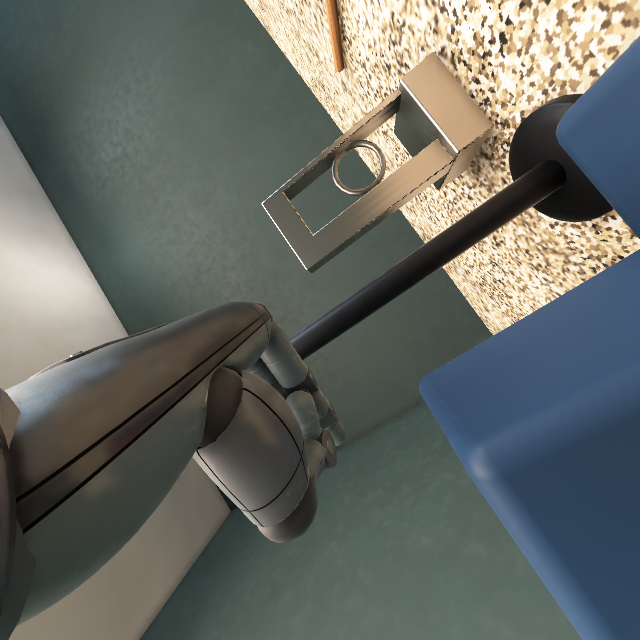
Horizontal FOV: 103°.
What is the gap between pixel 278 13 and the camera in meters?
0.533

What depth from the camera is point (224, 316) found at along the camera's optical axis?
0.349 ft

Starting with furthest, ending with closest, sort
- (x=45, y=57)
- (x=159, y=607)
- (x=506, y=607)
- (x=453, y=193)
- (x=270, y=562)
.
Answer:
(x=45, y=57) > (x=159, y=607) > (x=270, y=562) > (x=506, y=607) > (x=453, y=193)

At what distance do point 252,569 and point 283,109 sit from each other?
2.480m

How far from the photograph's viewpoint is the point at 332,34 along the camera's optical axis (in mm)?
368

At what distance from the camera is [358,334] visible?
1.581 m

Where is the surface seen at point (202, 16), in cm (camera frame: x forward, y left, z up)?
(173.8, 80.9, 209.0)

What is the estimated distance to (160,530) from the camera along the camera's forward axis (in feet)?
4.535

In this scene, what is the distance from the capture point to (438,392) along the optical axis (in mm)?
118

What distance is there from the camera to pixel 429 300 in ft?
4.894

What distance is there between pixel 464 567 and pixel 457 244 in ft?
2.534

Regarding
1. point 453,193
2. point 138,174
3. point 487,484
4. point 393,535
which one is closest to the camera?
point 487,484

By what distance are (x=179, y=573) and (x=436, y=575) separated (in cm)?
146.0

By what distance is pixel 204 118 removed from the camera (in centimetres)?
175.6

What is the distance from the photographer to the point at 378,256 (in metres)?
1.544

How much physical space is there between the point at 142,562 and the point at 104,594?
6.70 inches

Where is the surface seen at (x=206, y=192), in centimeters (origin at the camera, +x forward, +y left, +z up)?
(176.8, 79.5, 89.3)

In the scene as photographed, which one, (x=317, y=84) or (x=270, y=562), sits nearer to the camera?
(x=317, y=84)

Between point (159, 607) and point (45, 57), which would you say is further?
point (45, 57)

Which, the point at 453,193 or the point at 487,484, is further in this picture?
the point at 453,193

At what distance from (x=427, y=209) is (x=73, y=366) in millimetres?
544

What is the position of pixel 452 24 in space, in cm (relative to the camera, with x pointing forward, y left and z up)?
(21.8, -11.4, 25.5)

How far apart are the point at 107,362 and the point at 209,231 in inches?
77.14
